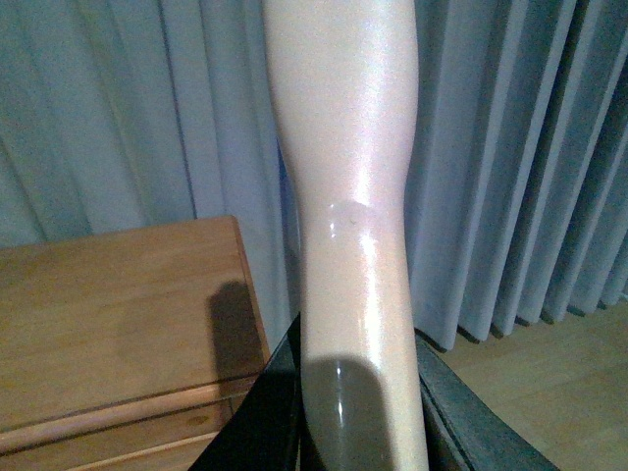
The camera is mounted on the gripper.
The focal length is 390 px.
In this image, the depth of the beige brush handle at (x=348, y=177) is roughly 8.1 cm.
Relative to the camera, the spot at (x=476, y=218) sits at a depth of 92.7 cm.
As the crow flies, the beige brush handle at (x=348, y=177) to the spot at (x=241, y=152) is 68.8 cm.
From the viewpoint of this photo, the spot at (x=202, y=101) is 65.8 cm away.
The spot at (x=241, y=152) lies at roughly 73.7 cm from the camera.
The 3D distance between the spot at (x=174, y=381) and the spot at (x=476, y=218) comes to 75.9 cm.
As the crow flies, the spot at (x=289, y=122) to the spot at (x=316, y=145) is 1.0 cm.
